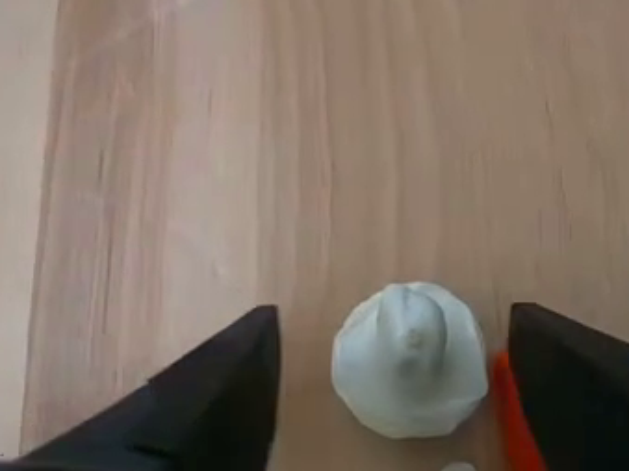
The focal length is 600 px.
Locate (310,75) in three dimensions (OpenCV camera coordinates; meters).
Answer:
(-0.001, -0.036, 0.136)

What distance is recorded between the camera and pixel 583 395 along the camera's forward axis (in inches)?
3.04

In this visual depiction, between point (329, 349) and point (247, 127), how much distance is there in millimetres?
51

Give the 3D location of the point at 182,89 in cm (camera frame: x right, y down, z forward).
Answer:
(-2.9, -3.2, 13.4)

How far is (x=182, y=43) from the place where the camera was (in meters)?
0.14

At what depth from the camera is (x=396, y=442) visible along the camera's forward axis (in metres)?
0.12

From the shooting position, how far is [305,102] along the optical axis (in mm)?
135

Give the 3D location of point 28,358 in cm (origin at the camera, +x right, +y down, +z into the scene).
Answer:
(-5.7, 2.5, 12.3)

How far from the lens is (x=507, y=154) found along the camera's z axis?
0.13 m

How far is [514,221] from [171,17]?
9.0 centimetres

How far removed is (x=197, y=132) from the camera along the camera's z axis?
0.435ft

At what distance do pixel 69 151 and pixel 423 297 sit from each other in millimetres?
81

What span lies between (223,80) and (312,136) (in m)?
0.02

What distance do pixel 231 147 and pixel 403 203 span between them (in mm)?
40

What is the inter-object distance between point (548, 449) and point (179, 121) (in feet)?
0.32

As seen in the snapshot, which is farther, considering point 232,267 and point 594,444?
point 232,267

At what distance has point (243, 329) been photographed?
3.66 inches

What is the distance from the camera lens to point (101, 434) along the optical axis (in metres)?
0.06

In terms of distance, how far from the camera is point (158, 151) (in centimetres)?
13.1

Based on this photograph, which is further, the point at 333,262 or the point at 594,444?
the point at 333,262

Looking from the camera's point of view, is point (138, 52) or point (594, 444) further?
point (138, 52)
